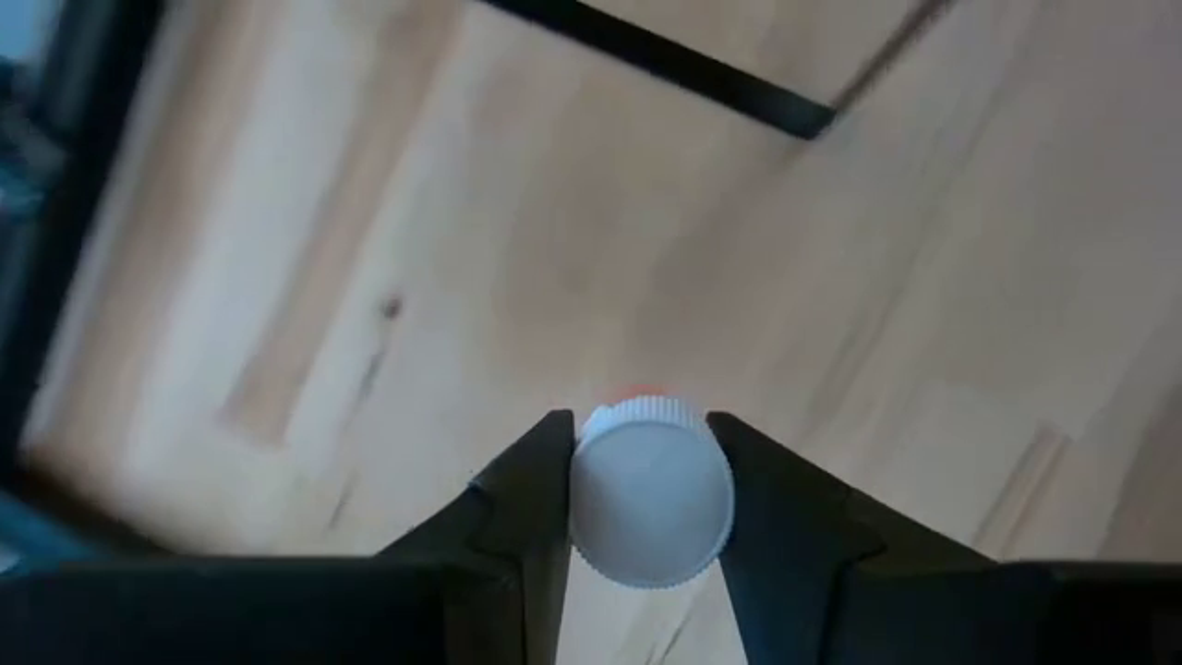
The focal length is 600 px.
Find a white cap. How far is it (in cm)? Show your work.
Location: (647, 499)
Opposite edges: (651, 396), (651, 588)
Apparent size = 588 - 396 = 192 px
True size ~ 2.9 cm
Depth = focal length * true size / apparent size = 600 * 2.9 / 192 = 9.1 cm
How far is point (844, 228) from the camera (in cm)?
17.7
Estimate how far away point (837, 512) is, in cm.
6.9
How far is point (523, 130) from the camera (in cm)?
18.8
